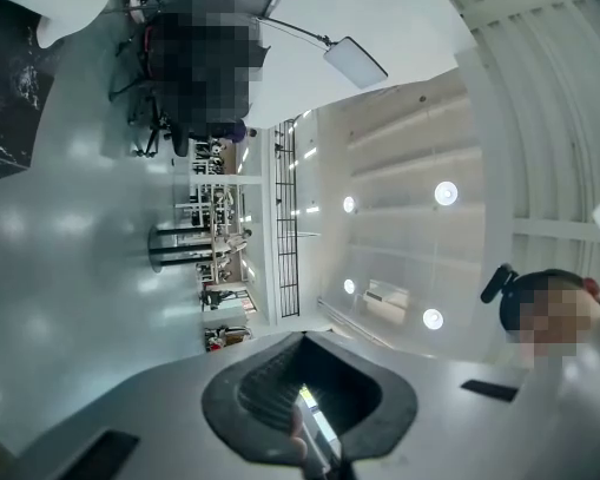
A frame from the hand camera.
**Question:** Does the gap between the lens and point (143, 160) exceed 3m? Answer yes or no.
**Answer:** no

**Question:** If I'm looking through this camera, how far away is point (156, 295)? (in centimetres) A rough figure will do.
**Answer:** 177cm

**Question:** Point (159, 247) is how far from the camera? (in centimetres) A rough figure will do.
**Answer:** 209cm

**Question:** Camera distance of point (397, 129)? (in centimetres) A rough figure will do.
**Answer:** 510cm

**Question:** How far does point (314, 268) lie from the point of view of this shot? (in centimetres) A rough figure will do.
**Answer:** 734cm

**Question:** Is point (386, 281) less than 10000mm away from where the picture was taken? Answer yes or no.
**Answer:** yes

